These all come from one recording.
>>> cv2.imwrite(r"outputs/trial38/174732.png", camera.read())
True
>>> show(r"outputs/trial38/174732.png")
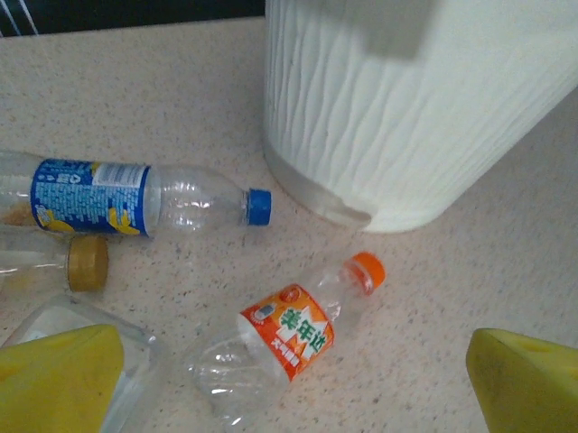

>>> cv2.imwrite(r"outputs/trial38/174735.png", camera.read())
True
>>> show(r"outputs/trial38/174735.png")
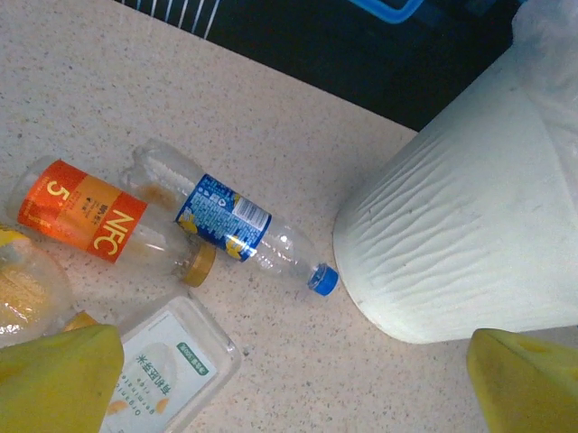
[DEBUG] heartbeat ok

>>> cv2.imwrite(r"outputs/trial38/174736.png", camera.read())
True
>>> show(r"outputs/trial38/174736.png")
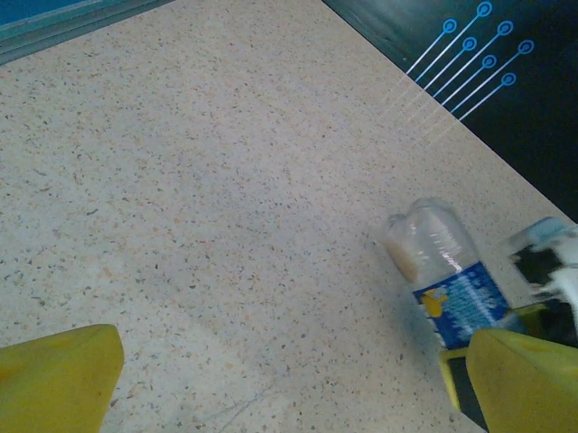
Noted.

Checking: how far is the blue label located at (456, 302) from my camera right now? 25.2 cm
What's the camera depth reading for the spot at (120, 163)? 26.8 cm
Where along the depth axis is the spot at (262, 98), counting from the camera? 37.1 cm
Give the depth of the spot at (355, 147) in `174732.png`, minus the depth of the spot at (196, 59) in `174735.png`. -23.5 cm
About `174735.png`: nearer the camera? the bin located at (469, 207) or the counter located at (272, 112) The bin
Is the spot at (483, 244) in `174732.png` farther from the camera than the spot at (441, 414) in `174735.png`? Nope
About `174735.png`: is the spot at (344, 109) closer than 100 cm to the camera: Yep
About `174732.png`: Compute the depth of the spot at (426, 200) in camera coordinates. 28.8 cm
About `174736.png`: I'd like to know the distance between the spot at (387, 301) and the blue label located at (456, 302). 7.7 cm
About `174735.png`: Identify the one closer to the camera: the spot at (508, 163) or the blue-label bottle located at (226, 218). The spot at (508, 163)
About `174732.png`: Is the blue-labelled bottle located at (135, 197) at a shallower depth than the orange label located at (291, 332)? Nope
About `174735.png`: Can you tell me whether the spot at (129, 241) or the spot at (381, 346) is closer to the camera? The spot at (129, 241)
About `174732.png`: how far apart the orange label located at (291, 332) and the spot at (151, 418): 11.0 cm
